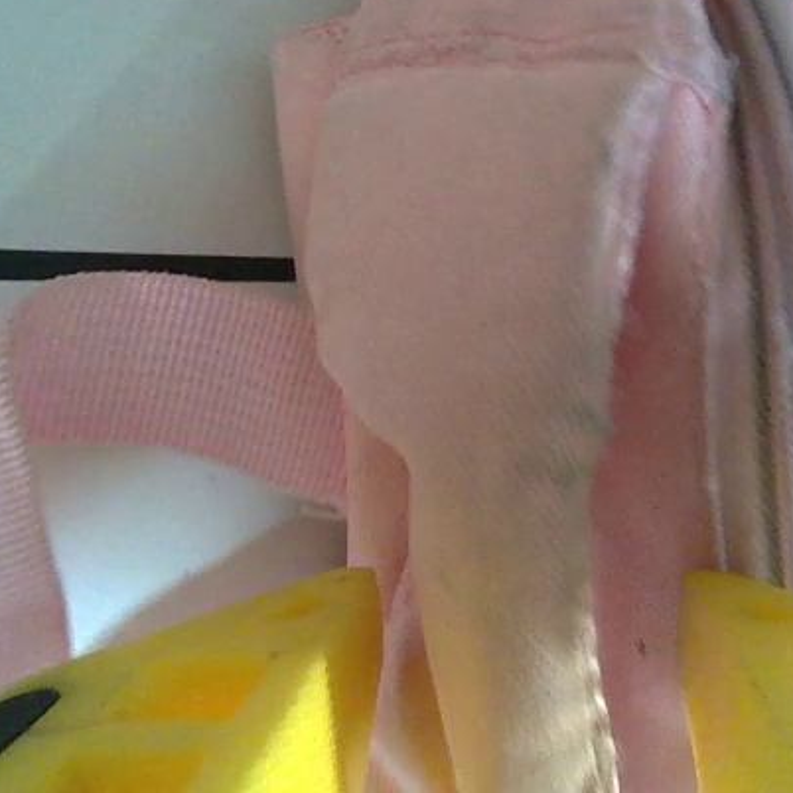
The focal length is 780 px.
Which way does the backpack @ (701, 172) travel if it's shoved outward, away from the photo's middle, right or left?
right
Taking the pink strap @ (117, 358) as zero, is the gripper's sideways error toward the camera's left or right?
right
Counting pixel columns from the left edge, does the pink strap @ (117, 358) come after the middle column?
no
